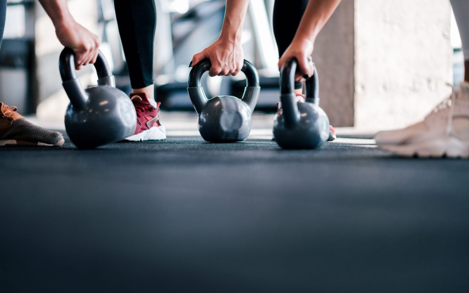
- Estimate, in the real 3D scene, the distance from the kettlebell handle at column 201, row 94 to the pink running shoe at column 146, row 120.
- 8.0 inches.
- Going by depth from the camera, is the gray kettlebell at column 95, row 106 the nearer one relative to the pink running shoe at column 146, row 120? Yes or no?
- Yes.
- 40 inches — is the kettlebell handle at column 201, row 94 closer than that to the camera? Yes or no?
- No.
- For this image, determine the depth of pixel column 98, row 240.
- 42.2 inches.
